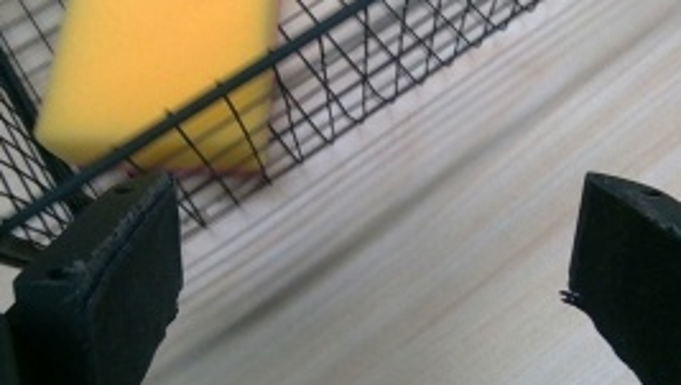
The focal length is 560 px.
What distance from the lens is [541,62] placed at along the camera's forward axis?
0.679ft

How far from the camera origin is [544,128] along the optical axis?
200 millimetres

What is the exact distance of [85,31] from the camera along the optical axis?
0.18m

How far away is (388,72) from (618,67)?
8.5 cm

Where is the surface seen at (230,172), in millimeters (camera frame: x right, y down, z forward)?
(-37, -7, 187)

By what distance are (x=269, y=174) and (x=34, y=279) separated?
137mm

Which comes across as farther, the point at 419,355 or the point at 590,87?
the point at 590,87

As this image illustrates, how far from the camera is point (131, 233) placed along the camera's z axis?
0.251ft

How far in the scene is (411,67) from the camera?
0.21 meters

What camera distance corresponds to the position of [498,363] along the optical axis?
0.590 ft

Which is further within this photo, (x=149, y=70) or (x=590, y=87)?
(x=590, y=87)

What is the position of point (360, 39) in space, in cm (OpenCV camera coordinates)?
(0.8, -5.9, 21.2)

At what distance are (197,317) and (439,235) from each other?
0.09 metres

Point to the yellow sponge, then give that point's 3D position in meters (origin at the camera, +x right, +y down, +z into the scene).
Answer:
[164, 16], at (-0.058, -0.058, 0.179)

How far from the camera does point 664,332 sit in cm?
7.8

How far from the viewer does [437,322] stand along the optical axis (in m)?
0.18

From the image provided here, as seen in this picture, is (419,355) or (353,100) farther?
(353,100)

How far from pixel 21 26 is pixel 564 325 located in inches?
9.22
